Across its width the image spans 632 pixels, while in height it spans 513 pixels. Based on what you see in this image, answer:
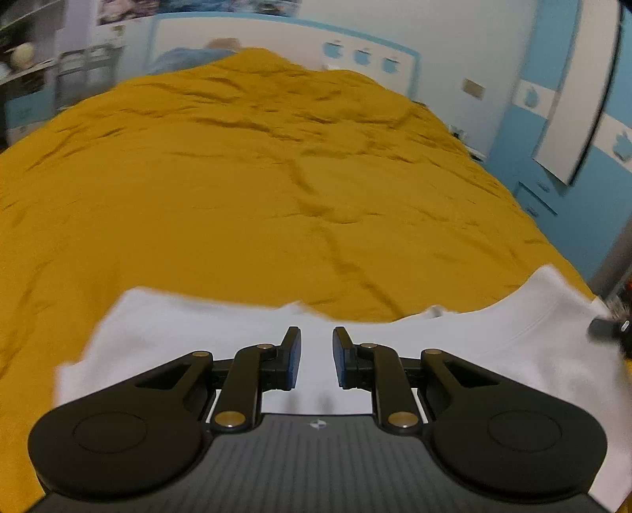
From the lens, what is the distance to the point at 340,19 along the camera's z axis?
1227 millimetres

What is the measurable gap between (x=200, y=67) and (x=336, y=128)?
25.79 inches

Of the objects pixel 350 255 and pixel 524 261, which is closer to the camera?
pixel 350 255

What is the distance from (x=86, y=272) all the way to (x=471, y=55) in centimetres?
215.7

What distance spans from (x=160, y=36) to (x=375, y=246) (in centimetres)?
176.4

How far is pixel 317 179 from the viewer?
48.7cm

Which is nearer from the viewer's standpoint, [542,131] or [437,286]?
[437,286]

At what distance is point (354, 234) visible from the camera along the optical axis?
38.1 cm

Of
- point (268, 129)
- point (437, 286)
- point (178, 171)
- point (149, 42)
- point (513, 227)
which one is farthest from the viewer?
point (149, 42)

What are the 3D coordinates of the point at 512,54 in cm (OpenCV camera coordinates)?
(137.7, -145.8, 130.1)

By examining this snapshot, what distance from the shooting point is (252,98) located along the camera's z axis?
0.950 metres

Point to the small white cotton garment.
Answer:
(533, 355)

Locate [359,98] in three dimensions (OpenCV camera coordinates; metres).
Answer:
(0.178, -0.672, 1.055)

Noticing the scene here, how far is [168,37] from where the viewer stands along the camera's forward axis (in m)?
1.140

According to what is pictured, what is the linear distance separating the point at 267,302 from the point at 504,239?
18.39 inches

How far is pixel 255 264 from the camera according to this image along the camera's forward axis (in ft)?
0.987

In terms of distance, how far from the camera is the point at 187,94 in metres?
0.822

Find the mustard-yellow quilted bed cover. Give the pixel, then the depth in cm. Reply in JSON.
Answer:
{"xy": [256, 189], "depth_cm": 42.7}

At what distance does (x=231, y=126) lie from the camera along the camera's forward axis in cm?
71.1
